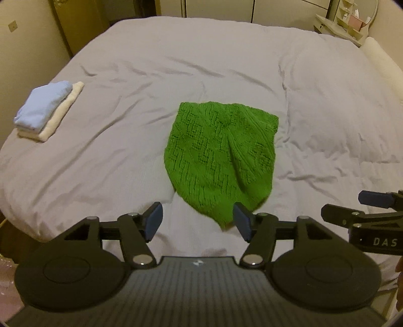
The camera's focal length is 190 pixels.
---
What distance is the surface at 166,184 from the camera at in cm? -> Approximately 47.8 centimeters.
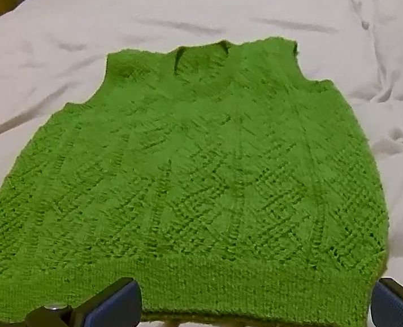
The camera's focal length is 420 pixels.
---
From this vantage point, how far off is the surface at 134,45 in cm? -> Approximately 80.7 centimeters.
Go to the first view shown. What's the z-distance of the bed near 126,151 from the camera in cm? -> Approximately 52.3 centimeters.
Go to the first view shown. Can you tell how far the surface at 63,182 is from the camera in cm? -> Approximately 46.1 centimeters.
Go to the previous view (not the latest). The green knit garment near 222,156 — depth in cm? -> Approximately 51.2 centimeters.
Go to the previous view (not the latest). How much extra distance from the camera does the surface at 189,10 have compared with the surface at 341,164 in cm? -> Approximately 115.1 centimeters.
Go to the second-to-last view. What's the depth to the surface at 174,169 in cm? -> Approximately 48.3 centimeters.
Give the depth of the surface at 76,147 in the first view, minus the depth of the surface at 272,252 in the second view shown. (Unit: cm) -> 19.5 centimeters.
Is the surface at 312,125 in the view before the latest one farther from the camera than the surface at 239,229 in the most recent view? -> Yes.
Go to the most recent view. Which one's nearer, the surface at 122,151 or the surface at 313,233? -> The surface at 313,233.
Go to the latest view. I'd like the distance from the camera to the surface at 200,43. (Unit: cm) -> Approximately 76.1 centimeters.
